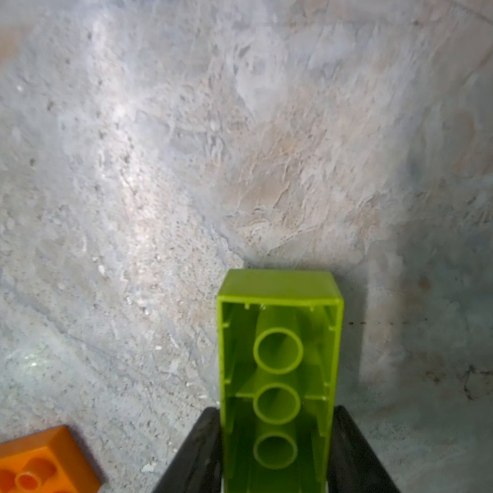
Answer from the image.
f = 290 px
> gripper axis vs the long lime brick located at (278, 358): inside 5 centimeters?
yes
